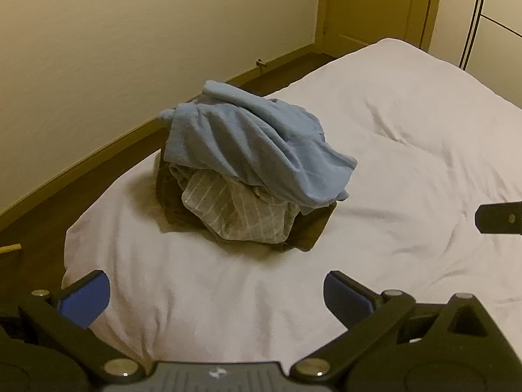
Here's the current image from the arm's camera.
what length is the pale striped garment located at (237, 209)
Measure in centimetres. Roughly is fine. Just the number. 18
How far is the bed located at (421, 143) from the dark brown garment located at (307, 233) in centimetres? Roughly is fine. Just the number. 43
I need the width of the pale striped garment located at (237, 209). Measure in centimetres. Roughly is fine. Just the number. 9
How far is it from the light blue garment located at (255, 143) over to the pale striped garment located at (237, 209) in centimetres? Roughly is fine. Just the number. 11
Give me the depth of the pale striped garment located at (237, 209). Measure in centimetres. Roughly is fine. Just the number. 52
